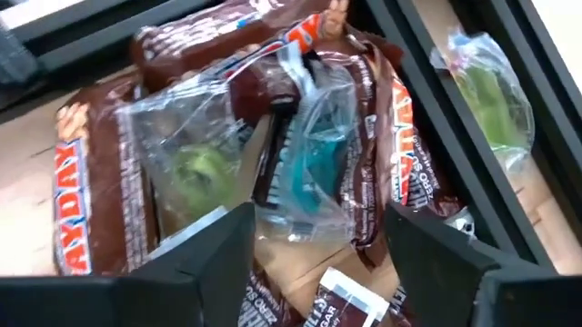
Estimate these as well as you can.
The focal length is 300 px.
To land the fingertips on the black frame rail at column 504, row 227, translate the gripper eighty-three millimetres to the right, eighteen millimetres down and seventeen millimetres forward.
